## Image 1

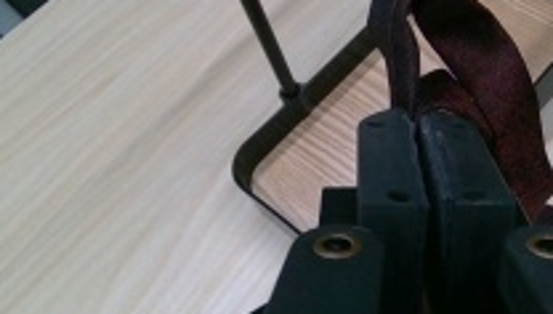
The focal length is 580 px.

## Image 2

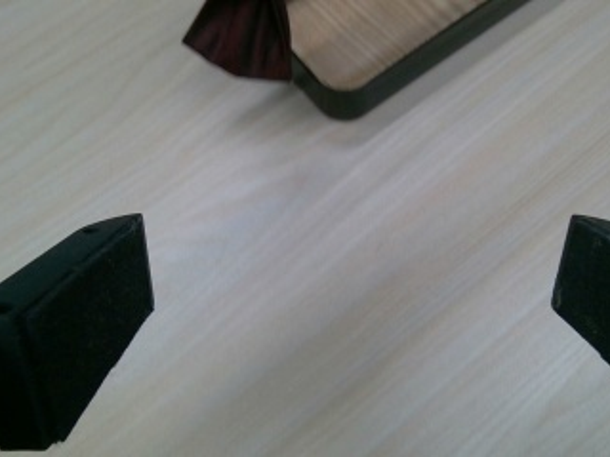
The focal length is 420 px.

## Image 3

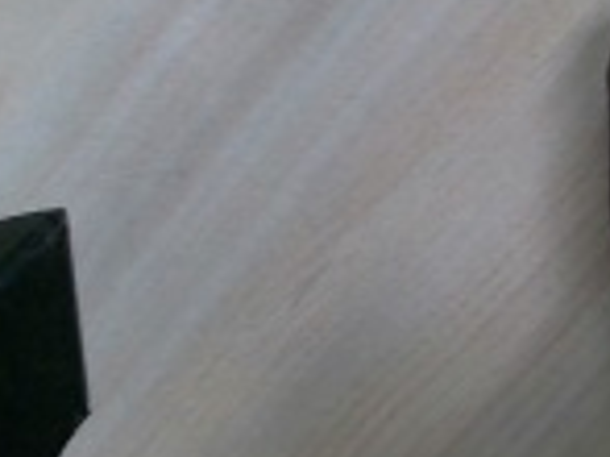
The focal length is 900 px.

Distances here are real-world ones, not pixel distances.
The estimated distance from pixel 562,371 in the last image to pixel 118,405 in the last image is 6.7 centimeters.
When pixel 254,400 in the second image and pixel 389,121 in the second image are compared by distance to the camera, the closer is pixel 254,400 in the second image.
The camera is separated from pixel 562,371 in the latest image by 13.1 centimeters.
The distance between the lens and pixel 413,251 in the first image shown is 8.3 centimeters.
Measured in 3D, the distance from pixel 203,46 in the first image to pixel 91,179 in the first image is 10.8 centimeters.
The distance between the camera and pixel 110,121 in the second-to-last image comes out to 26.4 centimeters.
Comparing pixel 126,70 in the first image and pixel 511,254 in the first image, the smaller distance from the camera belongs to pixel 511,254 in the first image.
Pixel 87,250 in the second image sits 7.7 centimeters from the camera.
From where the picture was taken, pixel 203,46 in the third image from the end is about 38.9 centimeters away.
